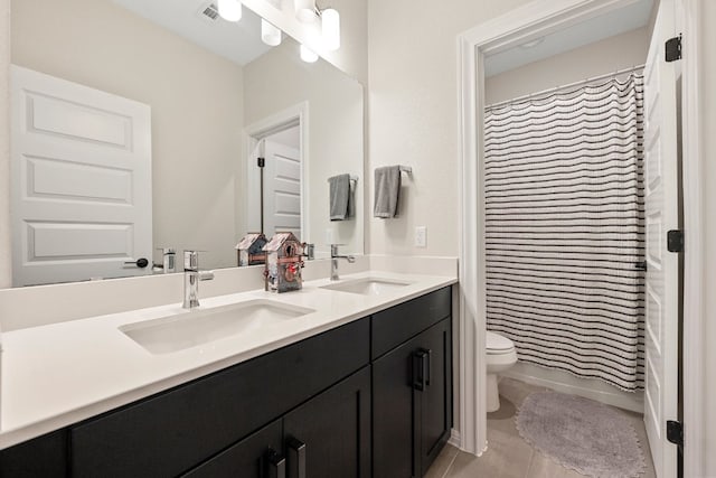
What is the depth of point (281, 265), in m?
1.336
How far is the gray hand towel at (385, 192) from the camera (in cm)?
184.5
